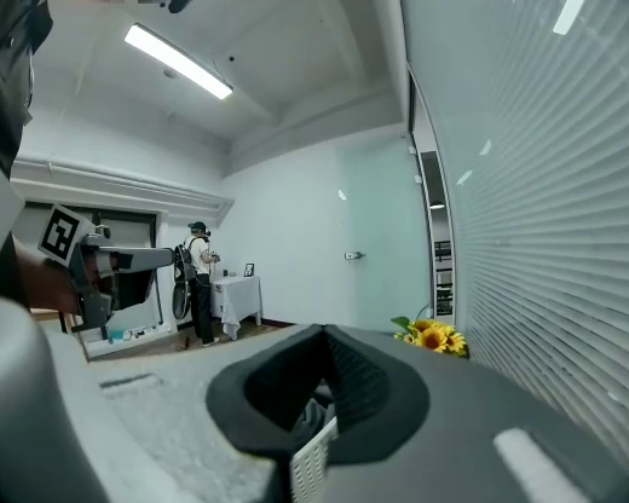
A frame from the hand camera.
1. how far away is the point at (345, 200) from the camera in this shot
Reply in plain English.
Somewhere near 2.12m.
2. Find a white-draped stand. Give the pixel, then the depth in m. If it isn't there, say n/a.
(237, 301), 2.40m
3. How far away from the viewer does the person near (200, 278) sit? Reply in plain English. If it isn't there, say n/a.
Depth: 2.18m.
